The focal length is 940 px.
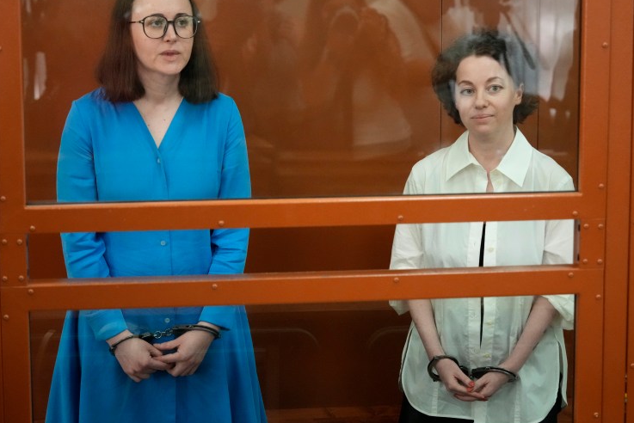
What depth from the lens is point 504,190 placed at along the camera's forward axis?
243 centimetres

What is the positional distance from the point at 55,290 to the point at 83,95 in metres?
0.49

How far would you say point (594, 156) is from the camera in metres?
2.43

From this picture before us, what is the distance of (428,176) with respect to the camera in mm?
2397

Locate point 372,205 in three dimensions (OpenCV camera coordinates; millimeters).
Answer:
(141, -16, 2368)

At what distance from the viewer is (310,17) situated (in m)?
2.32

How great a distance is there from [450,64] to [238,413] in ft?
3.48

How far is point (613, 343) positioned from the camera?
250 centimetres

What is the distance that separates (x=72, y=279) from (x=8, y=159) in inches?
13.1

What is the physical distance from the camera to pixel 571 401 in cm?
253

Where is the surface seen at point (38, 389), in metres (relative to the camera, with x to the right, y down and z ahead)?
(-0.70, 0.45, 2.39)

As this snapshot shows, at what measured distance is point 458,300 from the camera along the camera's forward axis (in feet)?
8.09

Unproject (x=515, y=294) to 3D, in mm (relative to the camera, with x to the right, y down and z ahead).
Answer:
(516, 216, 2426)

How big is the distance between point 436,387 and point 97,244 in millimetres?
965

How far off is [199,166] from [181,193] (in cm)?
8

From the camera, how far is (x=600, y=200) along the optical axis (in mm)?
2442

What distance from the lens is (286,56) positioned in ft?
7.65

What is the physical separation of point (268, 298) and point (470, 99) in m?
0.72
